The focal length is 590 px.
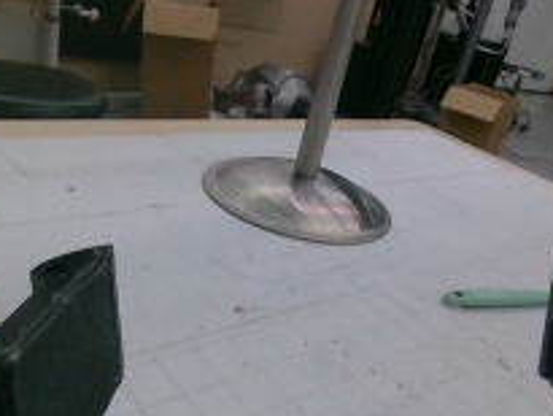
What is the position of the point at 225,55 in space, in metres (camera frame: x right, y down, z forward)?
(-0.249, -0.737, 2.916)

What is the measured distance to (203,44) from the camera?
2250mm

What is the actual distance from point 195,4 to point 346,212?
2367 mm

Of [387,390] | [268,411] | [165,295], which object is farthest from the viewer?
[165,295]

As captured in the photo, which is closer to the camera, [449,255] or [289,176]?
[449,255]

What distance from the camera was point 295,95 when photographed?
2.703m

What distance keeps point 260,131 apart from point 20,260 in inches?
13.51

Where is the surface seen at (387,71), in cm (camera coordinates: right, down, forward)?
(31.1, -38.0, 168.0)

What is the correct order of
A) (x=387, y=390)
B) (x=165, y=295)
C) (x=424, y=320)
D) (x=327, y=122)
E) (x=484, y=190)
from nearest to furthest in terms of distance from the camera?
(x=387, y=390), (x=165, y=295), (x=424, y=320), (x=327, y=122), (x=484, y=190)

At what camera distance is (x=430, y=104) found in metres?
3.651

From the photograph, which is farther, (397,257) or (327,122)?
(327,122)

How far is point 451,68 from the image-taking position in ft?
11.900

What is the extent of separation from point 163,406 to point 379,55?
1.577 metres

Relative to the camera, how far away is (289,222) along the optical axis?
0.405 meters

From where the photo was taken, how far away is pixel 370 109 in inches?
66.48

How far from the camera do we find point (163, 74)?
228.8cm

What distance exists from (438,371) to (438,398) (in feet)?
0.071

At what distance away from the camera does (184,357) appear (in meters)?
0.259

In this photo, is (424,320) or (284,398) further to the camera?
(424,320)

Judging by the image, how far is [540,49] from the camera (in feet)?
13.962

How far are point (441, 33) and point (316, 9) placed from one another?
94.6 cm

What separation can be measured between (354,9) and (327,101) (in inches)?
2.49

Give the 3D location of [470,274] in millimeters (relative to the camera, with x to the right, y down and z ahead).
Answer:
(136, 47, 408)
